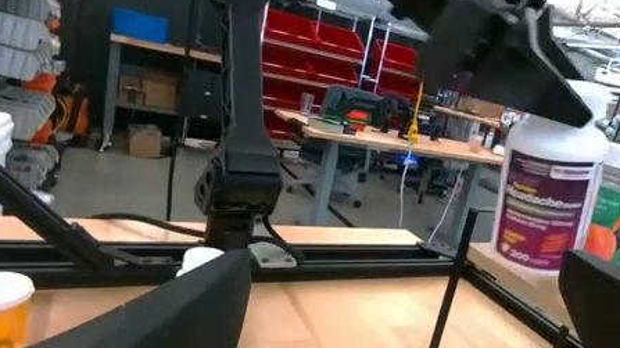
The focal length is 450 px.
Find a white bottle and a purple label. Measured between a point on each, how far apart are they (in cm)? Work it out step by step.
White bottle: at (555, 151), depth ≈ 31.9 cm
Purple label: at (543, 216), depth ≈ 33.8 cm
Gap in the image plane ≈ 4.8 cm
Depth gap = 33.8 - 31.9 = 1.9 cm
Total distance = sqrt(gap in the image plane^2 + depth gap^2) = sqrt(4.8^2 + 1.9^2) = 5.2 cm
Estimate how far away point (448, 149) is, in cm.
295.6
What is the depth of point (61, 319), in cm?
40.3
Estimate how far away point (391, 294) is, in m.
0.60
